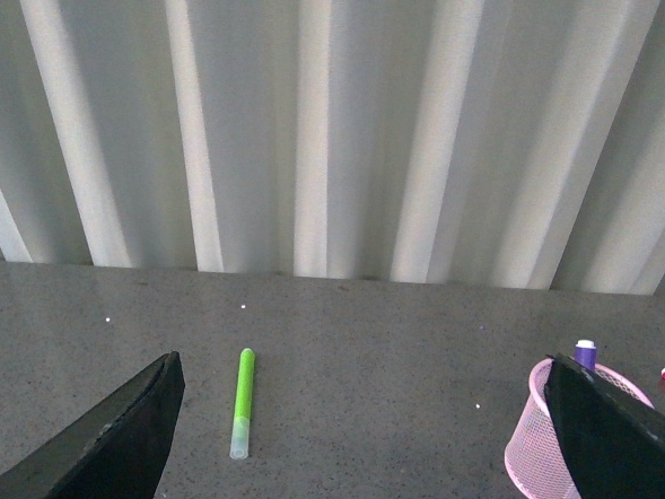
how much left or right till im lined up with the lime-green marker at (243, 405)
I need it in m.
Approximately 0.083 m to the left.
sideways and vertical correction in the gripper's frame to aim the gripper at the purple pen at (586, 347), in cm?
Go 21.1 cm to the right and 16.5 cm down.
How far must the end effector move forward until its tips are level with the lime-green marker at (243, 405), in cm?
Around 24.0 cm forward.
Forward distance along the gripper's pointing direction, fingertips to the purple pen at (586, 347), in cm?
21.3 cm in the pointing direction.
